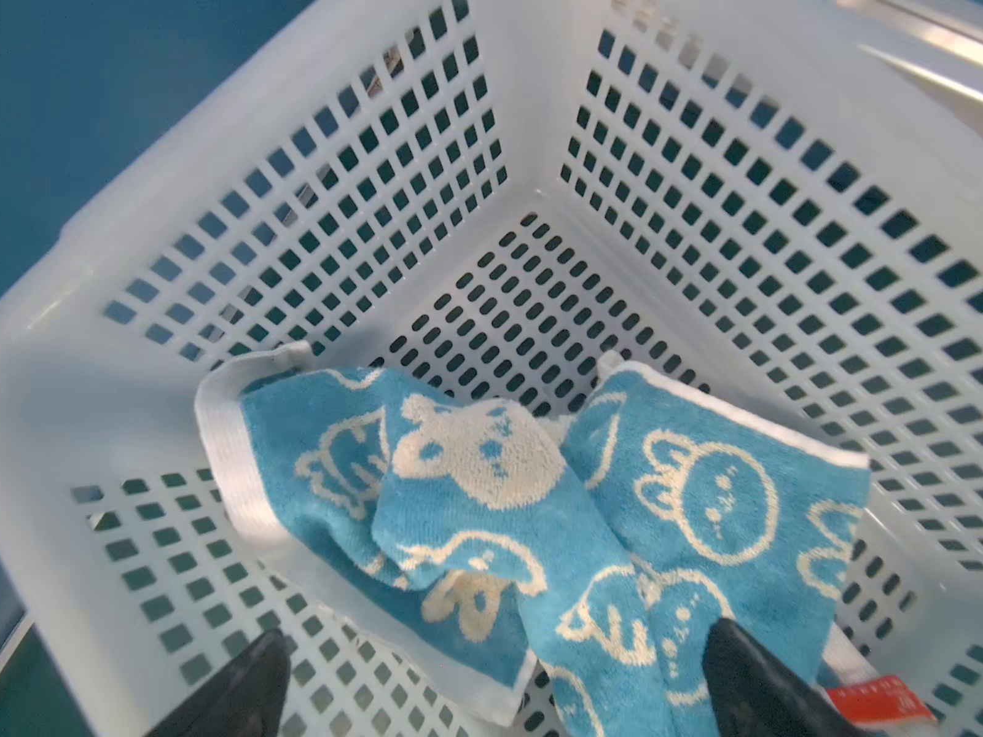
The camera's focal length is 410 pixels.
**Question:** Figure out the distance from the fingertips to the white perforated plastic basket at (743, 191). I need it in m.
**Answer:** 0.17m

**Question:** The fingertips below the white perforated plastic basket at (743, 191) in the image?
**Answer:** yes

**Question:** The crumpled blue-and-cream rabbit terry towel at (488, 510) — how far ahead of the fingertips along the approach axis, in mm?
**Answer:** 61mm

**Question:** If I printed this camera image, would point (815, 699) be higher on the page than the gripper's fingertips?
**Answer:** no

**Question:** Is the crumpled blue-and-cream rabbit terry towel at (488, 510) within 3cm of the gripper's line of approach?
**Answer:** yes

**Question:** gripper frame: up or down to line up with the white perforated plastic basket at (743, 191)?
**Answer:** up

